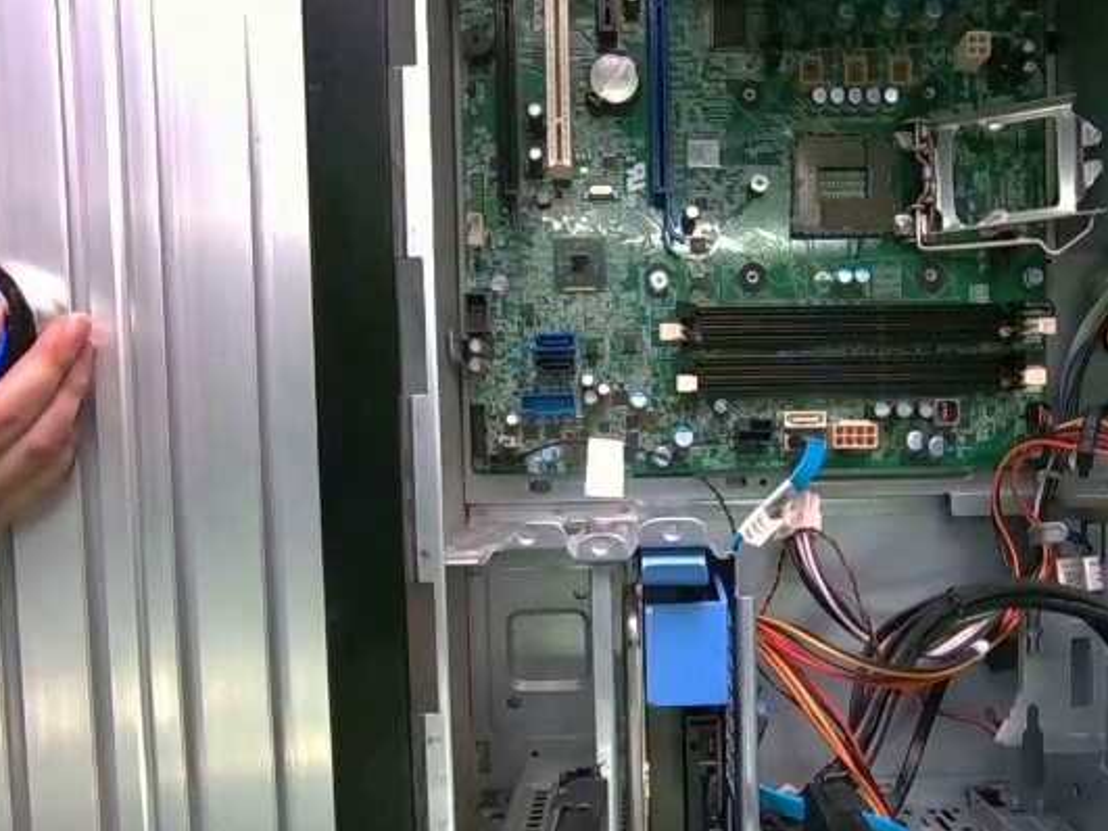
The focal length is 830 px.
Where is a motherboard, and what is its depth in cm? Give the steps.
Position in the image: (706, 285)
Opposite edges: (462, 235), (1038, 235)
Apparent size = 1038 - 462 = 576 px
True size ≈ 23.5 cm
Distance = focal length · true size / apparent size = 830 · 23.5 / 576 = 33.9 cm
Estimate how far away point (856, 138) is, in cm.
33.8
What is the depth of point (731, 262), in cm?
34.2
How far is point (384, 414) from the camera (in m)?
0.19
